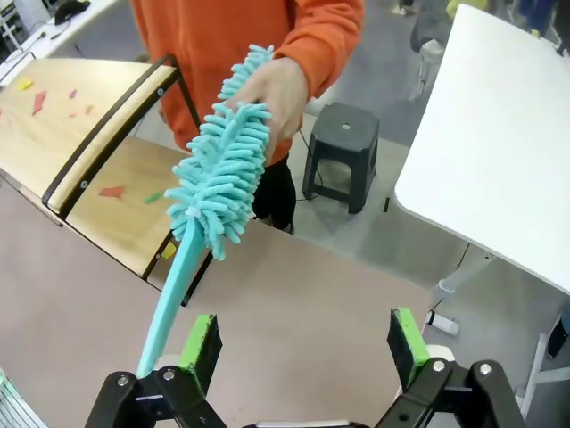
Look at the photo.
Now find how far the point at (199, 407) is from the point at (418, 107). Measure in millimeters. ~1873 mm
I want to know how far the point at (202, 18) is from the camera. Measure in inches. Approximately 18.5 in.
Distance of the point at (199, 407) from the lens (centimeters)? Around 7.9 cm.
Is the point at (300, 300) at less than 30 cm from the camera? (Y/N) N
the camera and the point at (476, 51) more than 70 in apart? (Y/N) N
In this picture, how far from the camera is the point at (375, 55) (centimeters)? Roughly 191.5 cm from the viewpoint.
